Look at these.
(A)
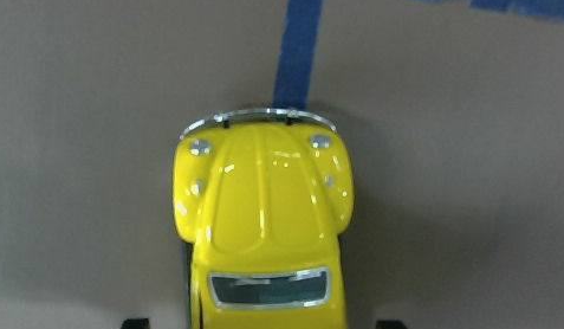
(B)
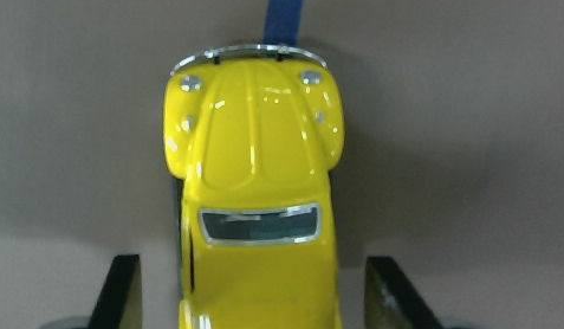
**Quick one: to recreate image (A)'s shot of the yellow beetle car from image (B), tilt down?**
No.

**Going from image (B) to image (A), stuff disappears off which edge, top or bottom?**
Bottom.

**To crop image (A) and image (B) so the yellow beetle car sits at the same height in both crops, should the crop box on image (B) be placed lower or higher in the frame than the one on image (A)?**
Higher.

